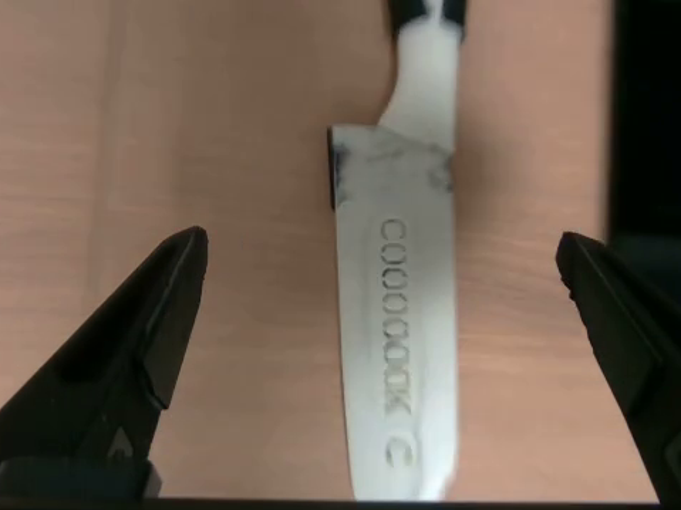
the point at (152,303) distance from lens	9.3 centimeters
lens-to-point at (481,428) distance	18.9 centimeters
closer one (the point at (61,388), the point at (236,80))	the point at (61,388)
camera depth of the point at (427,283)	18.4 centimeters
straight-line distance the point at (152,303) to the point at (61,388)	2.3 centimeters
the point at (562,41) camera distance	20.5 centimeters
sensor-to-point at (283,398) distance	18.5 centimeters
